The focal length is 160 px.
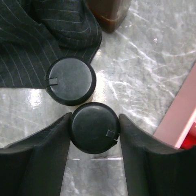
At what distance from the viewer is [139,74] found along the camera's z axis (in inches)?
9.54

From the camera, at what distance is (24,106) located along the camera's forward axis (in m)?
0.23

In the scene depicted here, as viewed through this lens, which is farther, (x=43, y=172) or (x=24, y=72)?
(x=24, y=72)

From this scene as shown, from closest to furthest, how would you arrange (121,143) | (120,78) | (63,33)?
(121,143)
(63,33)
(120,78)

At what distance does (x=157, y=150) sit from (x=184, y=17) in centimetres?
27.6

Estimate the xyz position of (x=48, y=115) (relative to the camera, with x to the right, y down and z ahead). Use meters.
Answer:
(-0.070, 0.024, 0.226)

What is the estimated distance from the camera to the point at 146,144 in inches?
3.04

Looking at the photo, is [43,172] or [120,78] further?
[120,78]

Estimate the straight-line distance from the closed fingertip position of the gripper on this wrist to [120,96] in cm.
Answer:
9.6

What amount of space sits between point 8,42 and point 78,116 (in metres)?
0.15

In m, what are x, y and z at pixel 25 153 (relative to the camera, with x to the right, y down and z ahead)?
(-0.027, 0.021, 0.061)

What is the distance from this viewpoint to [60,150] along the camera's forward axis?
4.15 inches

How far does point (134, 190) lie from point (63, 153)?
0.177ft

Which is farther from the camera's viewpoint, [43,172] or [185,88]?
[185,88]

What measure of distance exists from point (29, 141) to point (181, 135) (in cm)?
13.4

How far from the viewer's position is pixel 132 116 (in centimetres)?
23.3

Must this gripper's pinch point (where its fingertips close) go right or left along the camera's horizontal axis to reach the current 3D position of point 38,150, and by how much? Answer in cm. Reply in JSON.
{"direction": "left", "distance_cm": 2.3}

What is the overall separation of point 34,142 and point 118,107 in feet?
0.54

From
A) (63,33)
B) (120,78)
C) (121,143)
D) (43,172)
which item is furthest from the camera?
(120,78)

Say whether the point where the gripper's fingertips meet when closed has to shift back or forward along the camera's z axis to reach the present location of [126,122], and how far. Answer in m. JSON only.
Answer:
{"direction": "back", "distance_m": 0.033}

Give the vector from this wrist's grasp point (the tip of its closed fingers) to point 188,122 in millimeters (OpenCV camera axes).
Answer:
(91, 6, 4)

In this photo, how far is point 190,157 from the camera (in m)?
0.03

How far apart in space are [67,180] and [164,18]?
28.7cm

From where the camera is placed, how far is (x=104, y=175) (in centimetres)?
22.1

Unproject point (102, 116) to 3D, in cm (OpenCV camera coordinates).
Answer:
(0.3, 1.4, 12.6)

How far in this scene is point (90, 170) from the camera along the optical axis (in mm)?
220

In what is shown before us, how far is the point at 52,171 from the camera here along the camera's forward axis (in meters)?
0.09
